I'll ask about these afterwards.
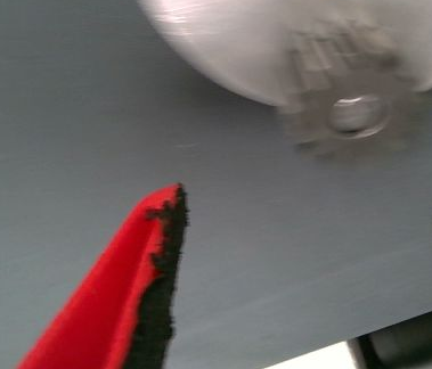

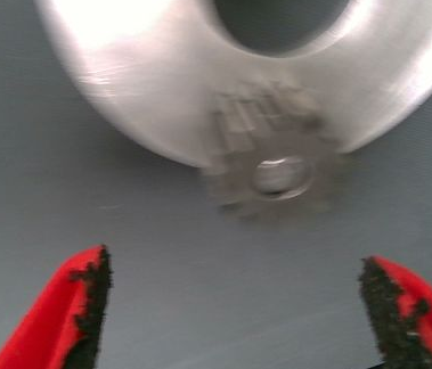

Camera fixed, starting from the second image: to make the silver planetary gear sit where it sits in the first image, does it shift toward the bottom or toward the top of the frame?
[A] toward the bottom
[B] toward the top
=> B
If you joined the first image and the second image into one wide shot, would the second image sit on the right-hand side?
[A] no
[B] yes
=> B
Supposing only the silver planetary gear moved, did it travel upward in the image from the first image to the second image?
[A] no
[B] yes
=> A
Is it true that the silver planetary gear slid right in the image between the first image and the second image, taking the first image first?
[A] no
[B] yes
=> A
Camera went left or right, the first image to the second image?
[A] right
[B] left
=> A
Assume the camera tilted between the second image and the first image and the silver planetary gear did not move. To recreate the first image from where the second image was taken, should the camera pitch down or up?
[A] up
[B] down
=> B
